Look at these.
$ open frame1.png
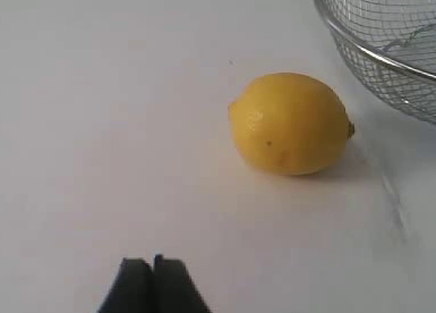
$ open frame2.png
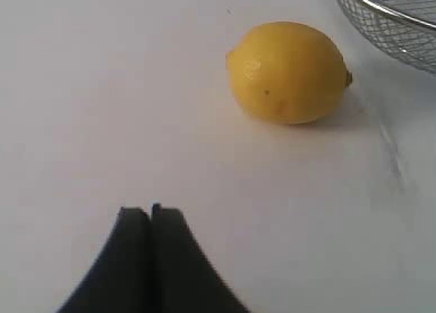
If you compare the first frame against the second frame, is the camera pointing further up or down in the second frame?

Down

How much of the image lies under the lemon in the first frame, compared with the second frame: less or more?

Less

